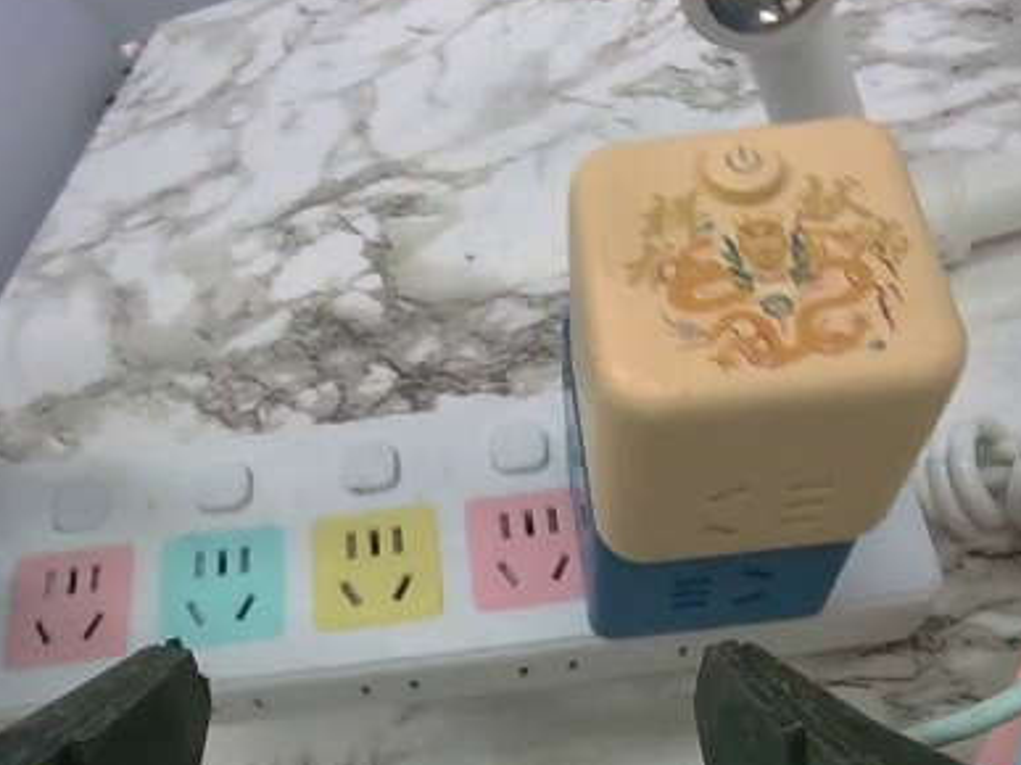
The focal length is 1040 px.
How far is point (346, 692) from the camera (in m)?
0.271
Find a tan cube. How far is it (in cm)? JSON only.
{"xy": [769, 333], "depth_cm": 15.4}
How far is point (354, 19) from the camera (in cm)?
60.2
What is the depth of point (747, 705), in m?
0.125
